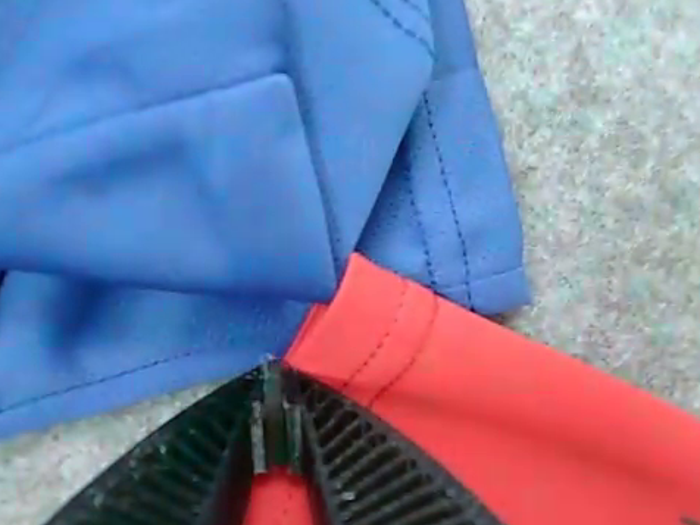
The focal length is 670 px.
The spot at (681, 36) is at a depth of 14 cm.
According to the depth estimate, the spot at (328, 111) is 11 cm from the camera.
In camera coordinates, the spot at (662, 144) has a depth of 14 cm.
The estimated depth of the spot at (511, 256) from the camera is 13 cm.
